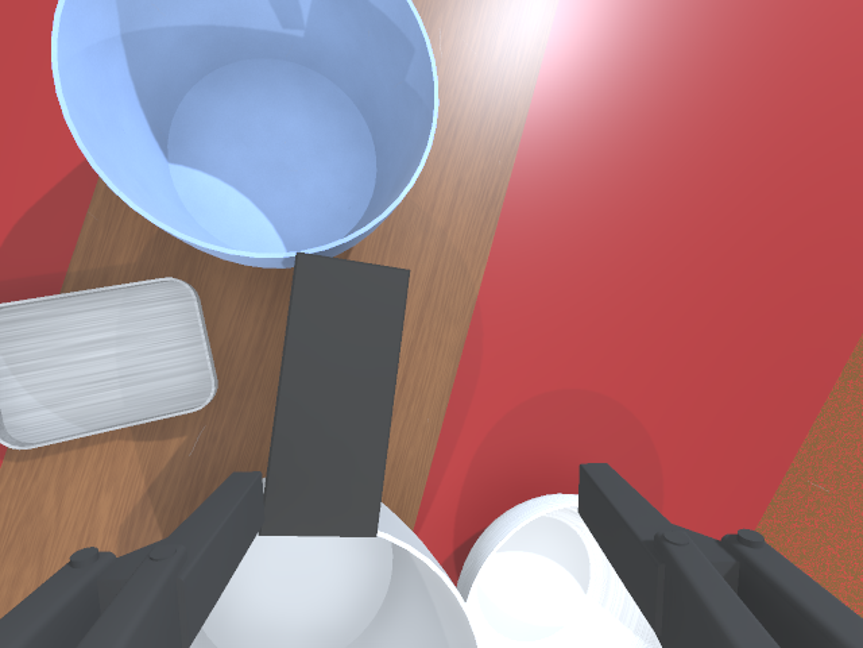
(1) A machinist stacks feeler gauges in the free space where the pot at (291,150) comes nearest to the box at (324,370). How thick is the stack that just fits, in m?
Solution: around 0.004 meters
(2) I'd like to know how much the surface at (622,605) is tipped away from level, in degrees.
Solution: around 54°
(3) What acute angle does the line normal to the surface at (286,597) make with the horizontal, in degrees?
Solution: around 90°
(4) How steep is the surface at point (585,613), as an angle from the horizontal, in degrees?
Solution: around 35°
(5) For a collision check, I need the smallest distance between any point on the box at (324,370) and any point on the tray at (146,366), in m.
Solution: around 0.039 meters
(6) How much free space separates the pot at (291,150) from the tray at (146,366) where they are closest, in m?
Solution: around 0.026 meters
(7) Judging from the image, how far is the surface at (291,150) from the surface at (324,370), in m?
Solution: around 0.186 meters
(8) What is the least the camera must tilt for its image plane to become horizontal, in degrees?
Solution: around 15°
